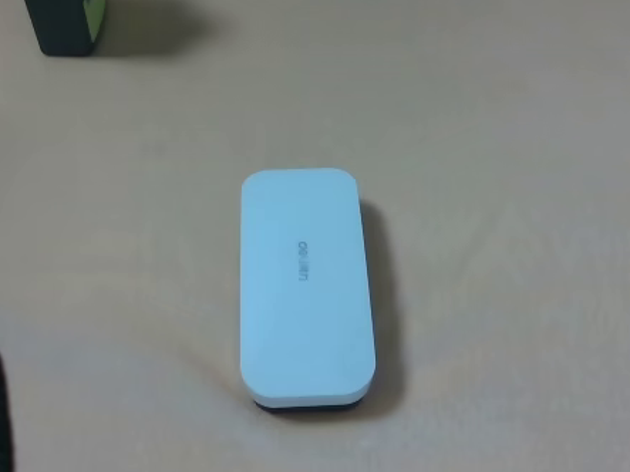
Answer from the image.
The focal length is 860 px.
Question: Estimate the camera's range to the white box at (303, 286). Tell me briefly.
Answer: Close to 15.2 inches.

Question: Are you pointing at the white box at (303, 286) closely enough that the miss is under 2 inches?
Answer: no

